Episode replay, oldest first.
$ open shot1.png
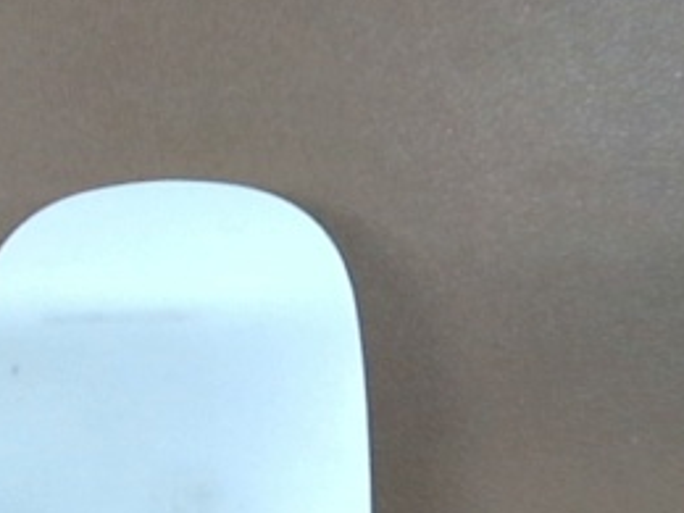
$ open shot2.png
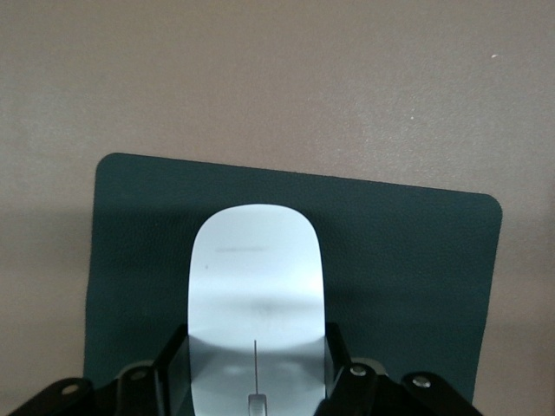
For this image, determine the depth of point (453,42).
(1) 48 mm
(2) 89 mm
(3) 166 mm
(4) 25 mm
3
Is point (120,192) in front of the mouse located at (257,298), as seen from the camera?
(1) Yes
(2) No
2
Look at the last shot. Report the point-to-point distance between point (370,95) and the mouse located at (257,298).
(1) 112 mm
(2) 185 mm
1
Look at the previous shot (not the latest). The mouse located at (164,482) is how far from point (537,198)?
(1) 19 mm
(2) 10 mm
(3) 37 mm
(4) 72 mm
4
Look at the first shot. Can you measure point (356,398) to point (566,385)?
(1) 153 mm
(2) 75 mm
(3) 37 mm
3
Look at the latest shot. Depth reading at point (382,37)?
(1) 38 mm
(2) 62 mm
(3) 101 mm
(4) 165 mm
4
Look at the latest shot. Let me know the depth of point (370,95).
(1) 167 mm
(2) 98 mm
1
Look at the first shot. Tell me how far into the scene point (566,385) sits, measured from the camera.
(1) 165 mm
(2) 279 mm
1
